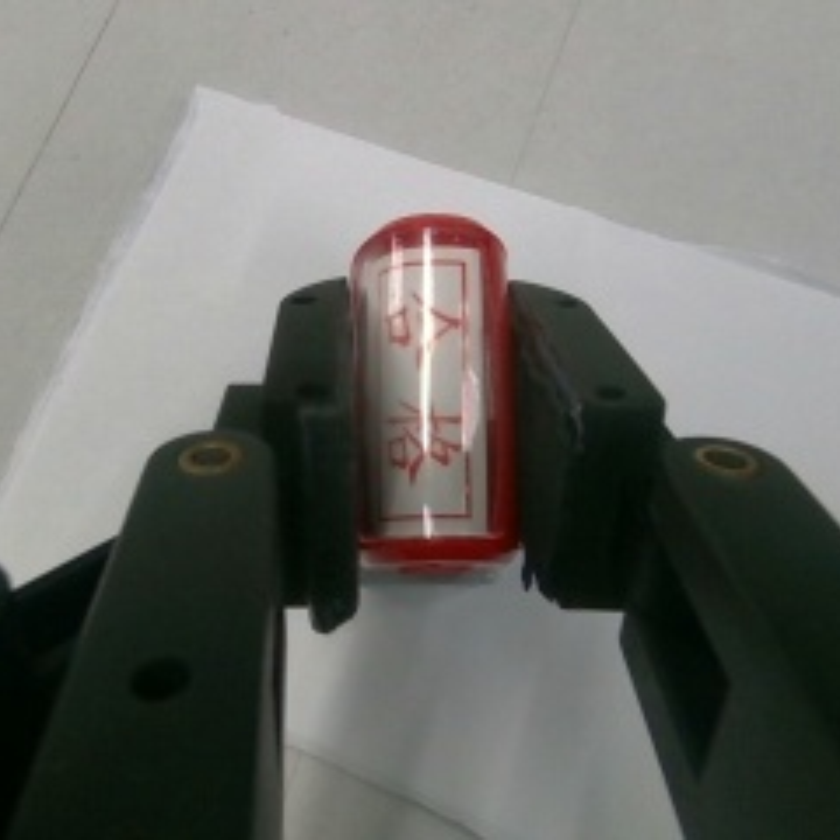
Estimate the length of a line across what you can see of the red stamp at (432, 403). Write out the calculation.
Physical span ≈ 4.8 cm
Opposite edges: (425, 214), (439, 568)
Apparent span = √((439 - 425)² + (568 - 214)²) = 354 px
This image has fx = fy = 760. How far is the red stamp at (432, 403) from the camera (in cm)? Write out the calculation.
Distance = focal length × physical span / apparent span = 760 × 4.8 / 354 = 10.3 cm
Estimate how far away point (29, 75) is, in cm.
15.6
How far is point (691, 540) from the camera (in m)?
0.071
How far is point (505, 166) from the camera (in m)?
0.150
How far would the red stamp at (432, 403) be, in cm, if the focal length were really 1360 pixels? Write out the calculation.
Distance = focal length × physical span / apparent span = 1360 × 4.8 / 354 = 18.4 cm
